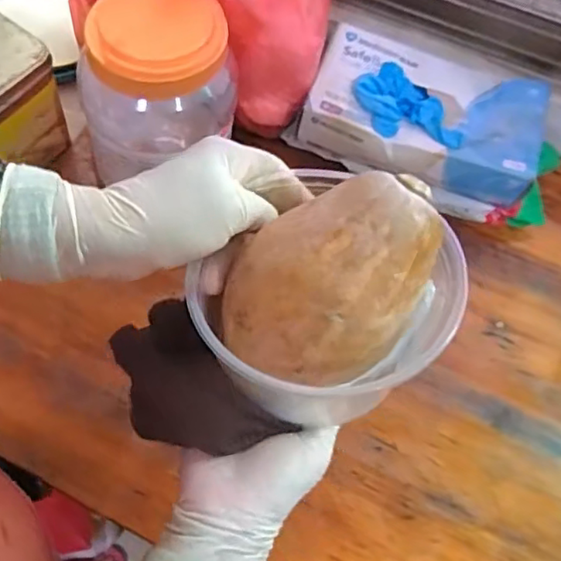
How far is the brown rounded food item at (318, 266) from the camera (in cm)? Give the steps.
Endpoints: (381, 171), (277, 378)
Physical size ≈ 11.6 cm
Size in the image = √((381 - 277)² + (378 - 171)²) = 232 px
Focal length ≈ 600 px
Depth = focal length · physical size / size in the image = 600 · 11.6 / 232 = 30.0 cm
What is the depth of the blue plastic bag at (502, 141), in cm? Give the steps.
Endpoints: (515, 78), (493, 204)
Physical size ≈ 13.0 cm
Size in the image = √((515 - 493)² + (204 - 78)²) = 128 px
Depth = focal length · physical size / size in the image = 600 · 13.0 / 128 = 60.9 cm
